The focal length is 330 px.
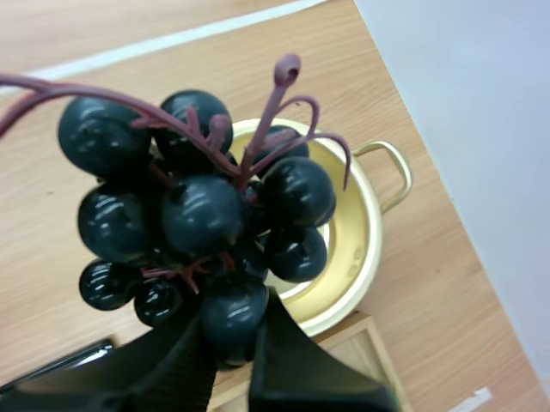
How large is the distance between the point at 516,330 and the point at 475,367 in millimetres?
63

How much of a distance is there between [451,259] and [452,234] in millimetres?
27

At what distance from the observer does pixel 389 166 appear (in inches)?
13.89

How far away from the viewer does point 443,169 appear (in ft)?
1.178

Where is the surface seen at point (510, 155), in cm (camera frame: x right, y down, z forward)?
(19.8, -4.6, 27.9)

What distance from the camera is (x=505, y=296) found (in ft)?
1.122

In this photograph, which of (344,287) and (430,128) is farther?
(430,128)

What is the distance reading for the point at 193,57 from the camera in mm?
330

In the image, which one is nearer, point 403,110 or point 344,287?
point 344,287

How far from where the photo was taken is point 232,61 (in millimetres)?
337

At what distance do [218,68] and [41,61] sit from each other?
15.9cm

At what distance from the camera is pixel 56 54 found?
30.3cm

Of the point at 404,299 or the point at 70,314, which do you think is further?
the point at 404,299

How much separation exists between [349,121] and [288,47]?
102 mm

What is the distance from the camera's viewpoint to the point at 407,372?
0.318 m

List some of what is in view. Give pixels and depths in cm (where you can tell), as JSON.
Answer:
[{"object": "grapes", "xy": [192, 214]}, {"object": "pot", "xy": [361, 245], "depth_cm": 25.6}]

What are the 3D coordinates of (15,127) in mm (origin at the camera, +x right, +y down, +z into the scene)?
(-228, -72, 288)

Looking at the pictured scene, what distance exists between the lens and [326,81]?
0.354 meters
